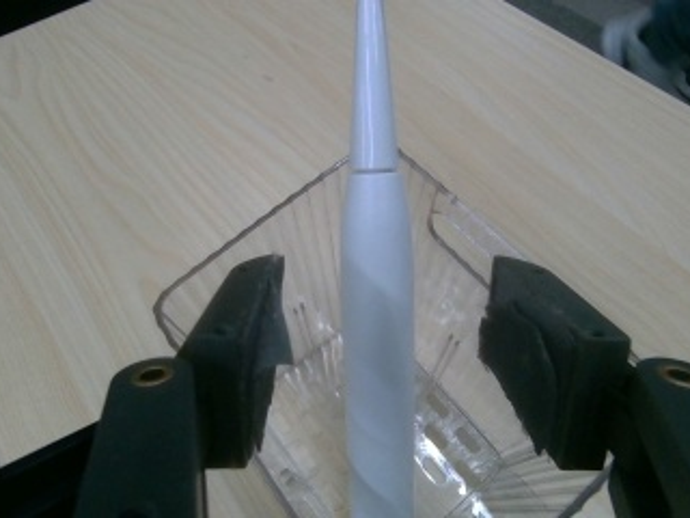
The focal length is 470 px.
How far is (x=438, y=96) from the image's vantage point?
327 mm

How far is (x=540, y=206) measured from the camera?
0.278m

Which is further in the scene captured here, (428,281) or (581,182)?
(581,182)

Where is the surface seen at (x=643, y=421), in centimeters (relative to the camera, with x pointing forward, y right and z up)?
(6.3, 4.0, -2.2)

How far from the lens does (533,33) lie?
0.359 meters

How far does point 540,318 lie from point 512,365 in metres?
0.013

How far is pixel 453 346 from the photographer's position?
0.631 ft

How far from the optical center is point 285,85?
337 mm

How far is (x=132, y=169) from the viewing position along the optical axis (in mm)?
301

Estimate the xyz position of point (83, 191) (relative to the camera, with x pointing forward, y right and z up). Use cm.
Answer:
(29.3, -16.5, 4.3)

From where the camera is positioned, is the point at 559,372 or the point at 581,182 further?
the point at 581,182

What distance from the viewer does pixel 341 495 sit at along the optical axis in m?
0.204

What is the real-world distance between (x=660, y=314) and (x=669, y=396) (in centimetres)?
21.7

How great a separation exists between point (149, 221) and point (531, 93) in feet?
0.877

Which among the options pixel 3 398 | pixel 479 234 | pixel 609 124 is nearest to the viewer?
pixel 479 234

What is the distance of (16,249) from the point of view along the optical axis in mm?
273

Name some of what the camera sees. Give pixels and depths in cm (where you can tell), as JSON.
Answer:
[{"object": "clear box", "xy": [210, 283]}, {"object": "table", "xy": [48, 195], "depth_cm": 29.2}, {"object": "toothbrush", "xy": [376, 324], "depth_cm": 11.9}]

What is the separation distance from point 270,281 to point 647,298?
233mm
